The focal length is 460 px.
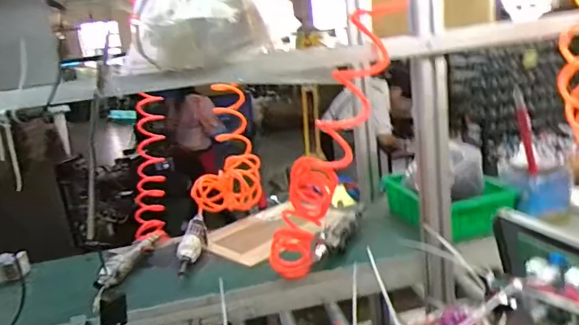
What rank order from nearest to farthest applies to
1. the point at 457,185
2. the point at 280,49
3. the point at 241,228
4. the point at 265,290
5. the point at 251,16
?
1. the point at 251,16
2. the point at 280,49
3. the point at 265,290
4. the point at 457,185
5. the point at 241,228

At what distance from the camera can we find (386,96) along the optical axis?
109.2cm

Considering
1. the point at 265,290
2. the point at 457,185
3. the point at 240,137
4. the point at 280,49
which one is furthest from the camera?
the point at 240,137

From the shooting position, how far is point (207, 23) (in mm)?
567

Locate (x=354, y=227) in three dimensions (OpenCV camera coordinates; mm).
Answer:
(133, 131, 932)

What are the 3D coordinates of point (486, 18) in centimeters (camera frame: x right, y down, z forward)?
(49.1, -35.9, 114.1)

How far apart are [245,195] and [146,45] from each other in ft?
1.910

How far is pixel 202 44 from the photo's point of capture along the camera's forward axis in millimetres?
605

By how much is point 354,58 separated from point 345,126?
36.5 centimetres

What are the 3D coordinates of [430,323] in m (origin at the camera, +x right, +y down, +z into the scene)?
(0.174, 0.199, 0.565)

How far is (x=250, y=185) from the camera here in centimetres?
115.3

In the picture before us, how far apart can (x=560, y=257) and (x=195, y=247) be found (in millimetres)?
634

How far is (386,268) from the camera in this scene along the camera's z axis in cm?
81.1

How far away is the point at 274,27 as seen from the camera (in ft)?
2.196

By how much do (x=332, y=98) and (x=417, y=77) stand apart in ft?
1.546

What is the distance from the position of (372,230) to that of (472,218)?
34.5 centimetres

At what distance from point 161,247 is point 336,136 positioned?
1.602 ft

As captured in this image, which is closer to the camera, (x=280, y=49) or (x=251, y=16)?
(x=251, y=16)

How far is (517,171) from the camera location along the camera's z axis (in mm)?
862

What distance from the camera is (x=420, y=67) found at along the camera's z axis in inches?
28.28

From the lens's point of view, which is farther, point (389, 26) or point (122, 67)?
point (389, 26)

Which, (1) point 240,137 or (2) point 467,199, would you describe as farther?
(1) point 240,137

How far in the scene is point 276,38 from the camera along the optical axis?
0.691m
